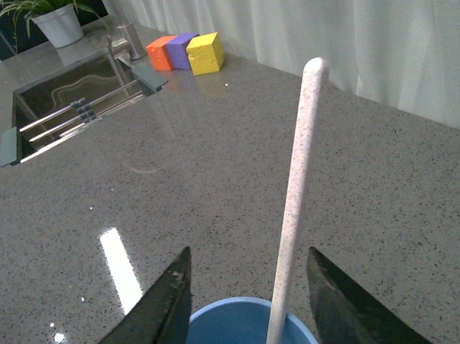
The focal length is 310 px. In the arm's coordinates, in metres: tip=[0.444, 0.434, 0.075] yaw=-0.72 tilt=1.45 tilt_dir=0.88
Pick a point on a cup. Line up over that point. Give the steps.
Cup: pixel (231, 335)
Spot straight below the gripper: (270, 339)
Error right in the image ≈ -0.024 m
Error up in the image ≈ 0.019 m
Image right, in the arm's axes = (cos(yaw), sin(yaw)) = (cos(-0.72), sin(-0.72)) = (0.752, -0.659)
Image up, in the arm's axes = (-sin(yaw), cos(yaw)) = (0.659, 0.752)
Move = error right × image right + error up × image up = -0.024 × (0.752, -0.659) + 0.019 × (0.659, 0.752) = (-0.006, 0.030) m
Target = tip + move = (0.444, 0.434) + (-0.006, 0.030) = (0.438, 0.464) m
Distance to move = √((-0.006)² + 0.030²) = 0.031 m
Already lined up (within 0.02 m)? 0.031 ≥ 0.02, so no
